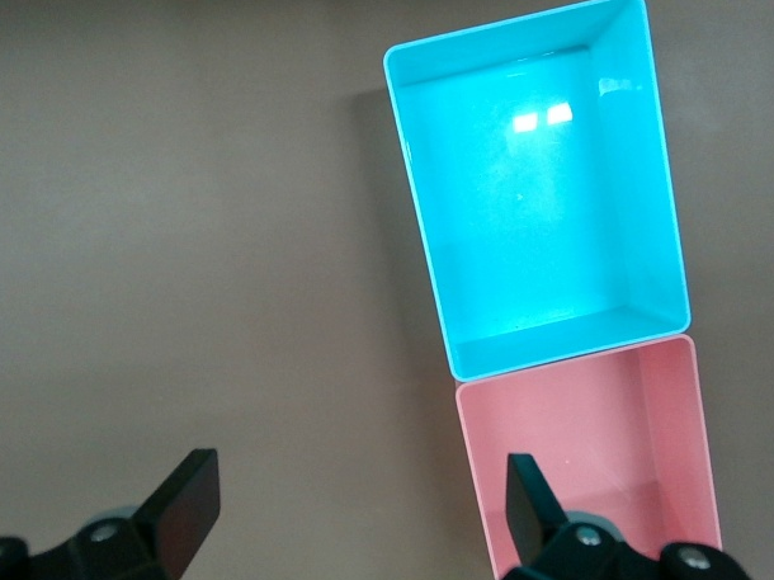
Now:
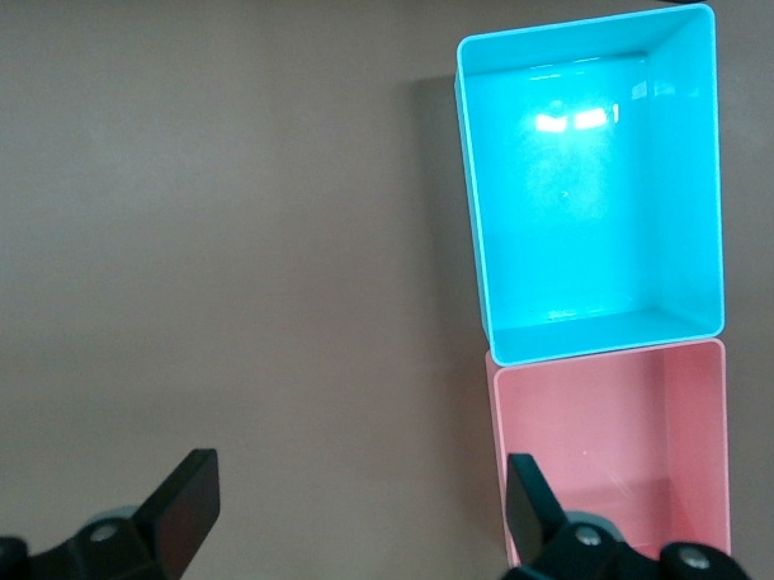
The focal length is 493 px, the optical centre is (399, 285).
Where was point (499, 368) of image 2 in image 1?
[460, 384]
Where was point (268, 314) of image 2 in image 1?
[226, 345]
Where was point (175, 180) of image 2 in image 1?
[119, 217]
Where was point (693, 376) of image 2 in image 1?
[667, 374]
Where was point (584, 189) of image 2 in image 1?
[538, 190]
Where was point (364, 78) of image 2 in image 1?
[301, 97]
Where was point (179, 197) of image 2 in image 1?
[125, 234]
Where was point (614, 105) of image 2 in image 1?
[563, 103]
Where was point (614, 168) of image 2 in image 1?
[567, 166]
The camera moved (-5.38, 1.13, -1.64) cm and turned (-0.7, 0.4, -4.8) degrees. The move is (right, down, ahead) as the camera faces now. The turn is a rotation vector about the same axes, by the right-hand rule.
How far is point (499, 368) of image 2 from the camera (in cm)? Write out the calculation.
Same point in image 1: (460, 384)
Lens distortion: small
Corrected for the turn = (460, 384) rotated by (0.7, -0.4, 4.8) degrees = (448, 382)
Parallax in x = 448 - 499 = -51 px
Pixels from centre = 448 - 399 = 49 px
Depth = (focal length * move right - pixels from centre * move ahead) / parallax = (493 * (-5.38) - 49 * (-1.64)) / (-51) = (-2652.34 - (-80.36)) / (-51) = -2571.98 / (-51) = 50.4 cm
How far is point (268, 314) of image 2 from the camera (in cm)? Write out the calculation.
Same point in image 1: (226, 345)
Lens distortion: small
Corrected for the turn = (226, 345) rotated by (0.7, -0.4, 4.8) degrees = (218, 324)
Parallax in x = 218 - 268 = -50 px
Pixels from centre = 218 - 399 = -181 px
Depth = (focal length * move right - pixels from centre * move ahead) / parallax = (493 * (-5.38) - (-181) * (-1.64)) / (-50) = (-2652.34 - 296.84) / (-50) = -2949.18 / (-50) = 59.0 cm
